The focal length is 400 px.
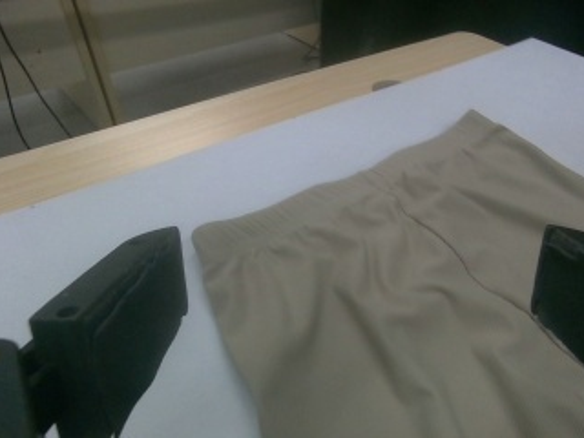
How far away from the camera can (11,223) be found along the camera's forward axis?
0.248 meters

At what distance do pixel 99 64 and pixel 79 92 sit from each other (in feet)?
0.817

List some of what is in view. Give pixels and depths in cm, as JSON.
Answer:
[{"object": "trousers", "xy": [440, 183], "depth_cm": 27.5}]

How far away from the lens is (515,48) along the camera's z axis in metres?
0.487

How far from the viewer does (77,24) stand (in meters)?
1.196

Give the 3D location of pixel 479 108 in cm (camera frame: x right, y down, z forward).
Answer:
(18.1, -10.7, 37.0)

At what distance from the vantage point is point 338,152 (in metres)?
0.311

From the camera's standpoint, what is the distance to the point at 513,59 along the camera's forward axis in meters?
0.461

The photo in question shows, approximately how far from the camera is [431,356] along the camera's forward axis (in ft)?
0.611

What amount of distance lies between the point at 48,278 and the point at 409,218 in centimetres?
21.2

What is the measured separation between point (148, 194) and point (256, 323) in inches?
4.94

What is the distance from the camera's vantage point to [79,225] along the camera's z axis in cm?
24.9

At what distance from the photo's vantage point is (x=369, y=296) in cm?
20.6

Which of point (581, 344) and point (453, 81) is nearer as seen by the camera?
point (581, 344)

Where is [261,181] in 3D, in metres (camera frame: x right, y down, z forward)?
(-0.021, -0.026, 0.283)

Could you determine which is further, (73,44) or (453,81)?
(73,44)

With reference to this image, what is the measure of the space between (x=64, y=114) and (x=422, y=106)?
5.188 feet

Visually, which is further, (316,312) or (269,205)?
(269,205)
